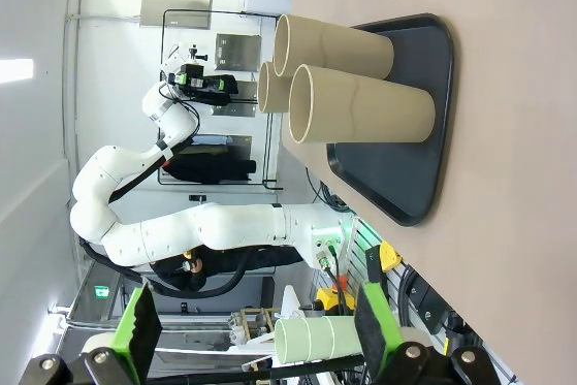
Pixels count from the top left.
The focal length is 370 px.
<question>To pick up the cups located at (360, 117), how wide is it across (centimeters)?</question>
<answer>Roughly 7.3 centimeters.</answer>
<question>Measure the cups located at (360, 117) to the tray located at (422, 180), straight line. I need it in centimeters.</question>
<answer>It's about 11.9 centimeters.</answer>
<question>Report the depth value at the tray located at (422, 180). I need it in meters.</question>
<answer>Somewhere near 0.417 meters.</answer>
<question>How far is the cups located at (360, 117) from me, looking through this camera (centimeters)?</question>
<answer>The depth is 37.4 centimeters.</answer>
